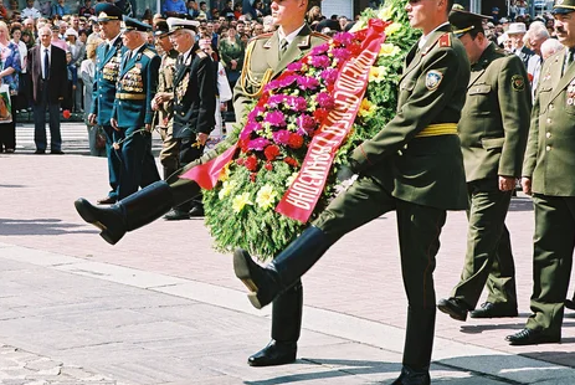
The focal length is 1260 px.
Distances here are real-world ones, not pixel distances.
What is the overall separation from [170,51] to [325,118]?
6998 mm

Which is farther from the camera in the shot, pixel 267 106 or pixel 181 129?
pixel 181 129

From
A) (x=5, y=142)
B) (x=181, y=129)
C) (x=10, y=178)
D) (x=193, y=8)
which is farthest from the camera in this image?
(x=193, y=8)

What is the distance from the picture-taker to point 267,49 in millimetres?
6866

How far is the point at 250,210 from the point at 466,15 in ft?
7.47

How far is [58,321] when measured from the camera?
24.9ft

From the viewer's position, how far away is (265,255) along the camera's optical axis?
6357 millimetres

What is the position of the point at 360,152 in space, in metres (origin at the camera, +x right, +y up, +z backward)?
(0.35, 0.19, -6.00)

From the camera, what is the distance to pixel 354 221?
6.02m

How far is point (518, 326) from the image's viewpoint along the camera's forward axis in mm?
7727

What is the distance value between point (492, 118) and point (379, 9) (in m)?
1.44

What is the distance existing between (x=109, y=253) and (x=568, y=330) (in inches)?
165

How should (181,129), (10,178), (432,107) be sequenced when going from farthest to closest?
(10,178) > (181,129) > (432,107)

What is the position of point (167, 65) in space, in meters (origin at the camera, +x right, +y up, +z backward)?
(-1.24, 1.32, -12.97)

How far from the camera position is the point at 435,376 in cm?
642

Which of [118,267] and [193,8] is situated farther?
[193,8]

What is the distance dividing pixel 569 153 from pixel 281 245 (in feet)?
6.54

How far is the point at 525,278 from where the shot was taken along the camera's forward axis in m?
9.25

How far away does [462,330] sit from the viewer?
7551 millimetres

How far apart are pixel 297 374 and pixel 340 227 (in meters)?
0.88

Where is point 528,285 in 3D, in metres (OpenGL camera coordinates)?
(1.71, -0.66, -9.00)

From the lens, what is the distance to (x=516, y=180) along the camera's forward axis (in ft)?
25.4

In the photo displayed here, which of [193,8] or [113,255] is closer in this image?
[113,255]
